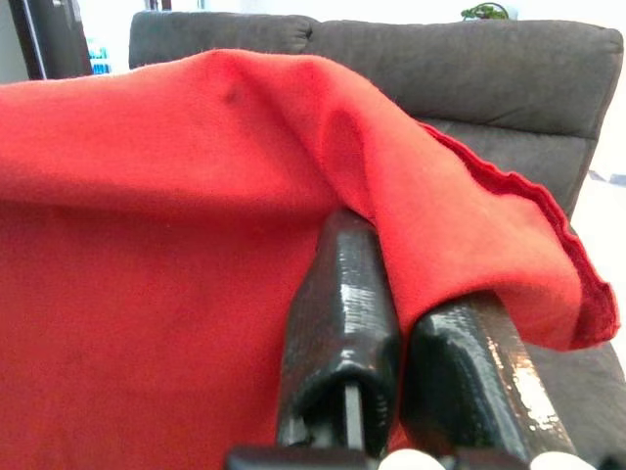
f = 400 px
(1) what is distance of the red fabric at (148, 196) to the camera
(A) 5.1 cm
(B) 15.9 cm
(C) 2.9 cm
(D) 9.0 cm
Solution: (D)
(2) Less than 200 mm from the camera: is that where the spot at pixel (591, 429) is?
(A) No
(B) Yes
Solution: (A)
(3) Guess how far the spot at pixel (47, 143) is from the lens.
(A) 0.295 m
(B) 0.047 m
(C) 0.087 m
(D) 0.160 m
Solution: (C)
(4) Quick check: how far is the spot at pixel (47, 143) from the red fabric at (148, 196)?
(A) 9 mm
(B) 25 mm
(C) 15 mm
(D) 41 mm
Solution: (B)
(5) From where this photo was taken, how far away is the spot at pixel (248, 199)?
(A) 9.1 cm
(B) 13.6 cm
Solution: (A)
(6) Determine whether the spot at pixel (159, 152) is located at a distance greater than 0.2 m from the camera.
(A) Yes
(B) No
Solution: (B)
